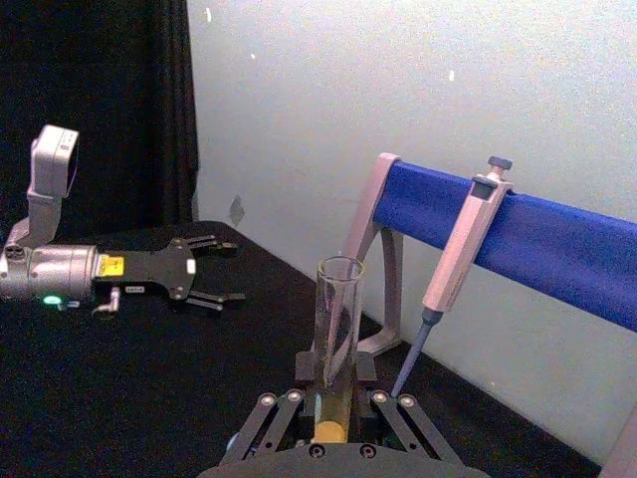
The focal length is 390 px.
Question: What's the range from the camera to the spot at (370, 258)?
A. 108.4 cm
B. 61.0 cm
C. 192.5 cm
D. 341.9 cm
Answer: B. 61.0 cm

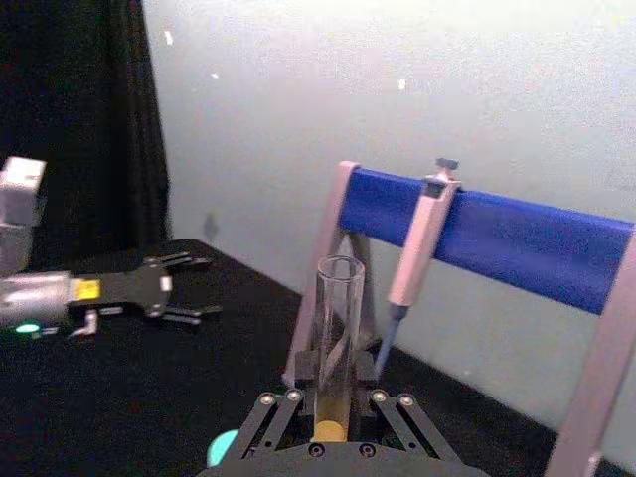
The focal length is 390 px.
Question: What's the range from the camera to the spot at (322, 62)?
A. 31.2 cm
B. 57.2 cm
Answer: B. 57.2 cm

